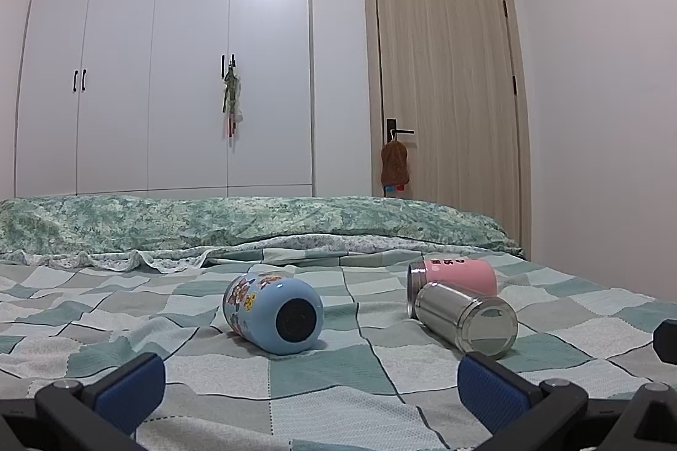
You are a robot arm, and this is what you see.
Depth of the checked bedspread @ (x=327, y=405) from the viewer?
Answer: 32.0 cm
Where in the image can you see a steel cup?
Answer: (x=462, y=319)
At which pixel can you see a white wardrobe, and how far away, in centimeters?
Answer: (x=167, y=48), 223.3 cm
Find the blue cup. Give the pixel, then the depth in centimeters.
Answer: (x=275, y=316), 44.6 cm
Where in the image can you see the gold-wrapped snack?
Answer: Not found
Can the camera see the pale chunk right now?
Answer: No
